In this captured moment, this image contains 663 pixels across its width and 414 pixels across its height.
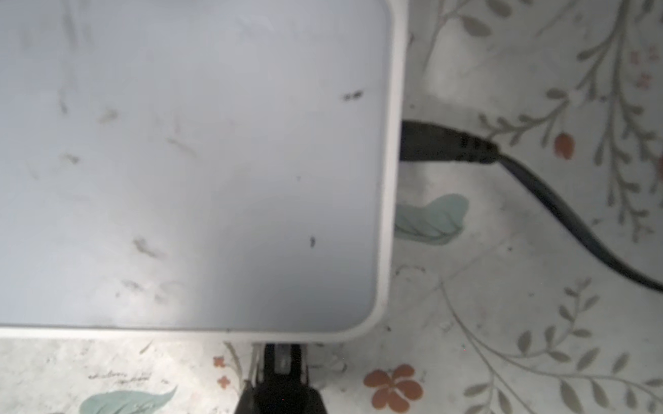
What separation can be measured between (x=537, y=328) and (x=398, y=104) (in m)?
0.08

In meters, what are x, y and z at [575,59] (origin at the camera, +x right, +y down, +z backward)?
(0.057, -0.033, -0.092)

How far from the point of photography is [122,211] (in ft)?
0.23

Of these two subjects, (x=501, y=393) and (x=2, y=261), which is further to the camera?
(x=501, y=393)

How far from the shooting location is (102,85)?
0.208 feet

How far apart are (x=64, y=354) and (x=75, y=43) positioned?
8.4 centimetres

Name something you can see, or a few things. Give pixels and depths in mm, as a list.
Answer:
- Ethernet plug (280, 364): 85 mm
- white switch (129, 154): 67 mm

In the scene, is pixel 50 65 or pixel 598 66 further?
pixel 598 66

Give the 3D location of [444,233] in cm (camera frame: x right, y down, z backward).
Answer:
(2.9, 0.7, -9.7)

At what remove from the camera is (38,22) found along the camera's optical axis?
59 mm

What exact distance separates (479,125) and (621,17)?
3.7 centimetres

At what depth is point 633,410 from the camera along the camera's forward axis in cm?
11.6

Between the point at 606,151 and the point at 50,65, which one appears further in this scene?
the point at 606,151

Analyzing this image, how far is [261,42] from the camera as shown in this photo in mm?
67

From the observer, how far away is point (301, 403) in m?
0.08

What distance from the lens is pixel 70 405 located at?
9.5cm

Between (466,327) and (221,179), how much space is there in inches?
3.14

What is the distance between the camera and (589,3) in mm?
89
